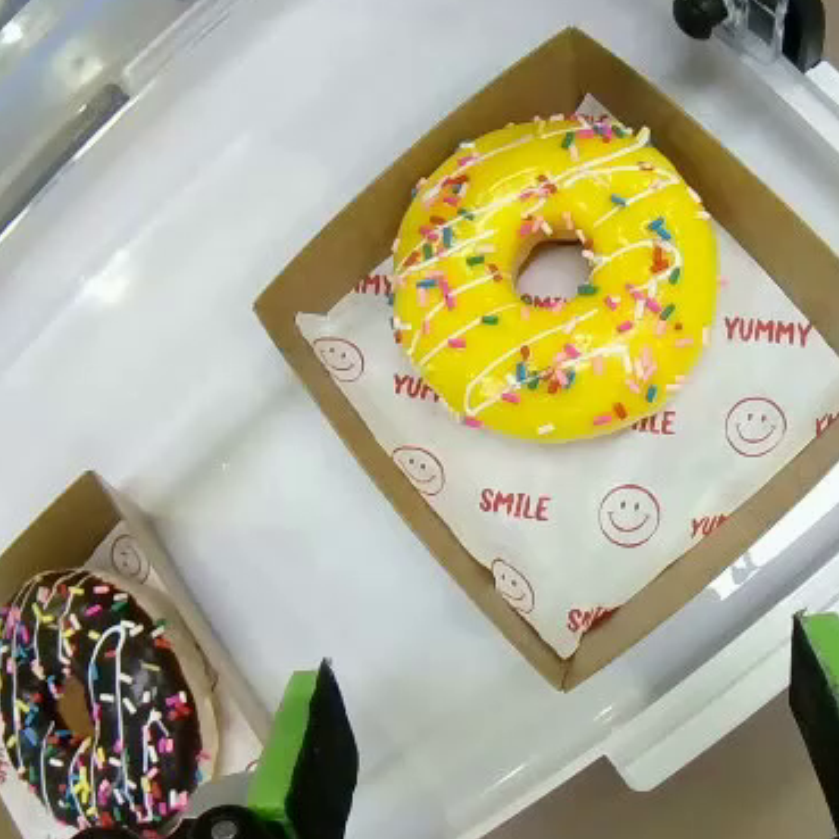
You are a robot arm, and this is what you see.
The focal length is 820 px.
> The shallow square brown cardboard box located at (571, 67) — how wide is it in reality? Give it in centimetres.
13.5
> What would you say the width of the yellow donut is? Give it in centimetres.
8.8
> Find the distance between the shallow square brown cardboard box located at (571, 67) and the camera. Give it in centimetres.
24.2
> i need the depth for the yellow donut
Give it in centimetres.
21.1
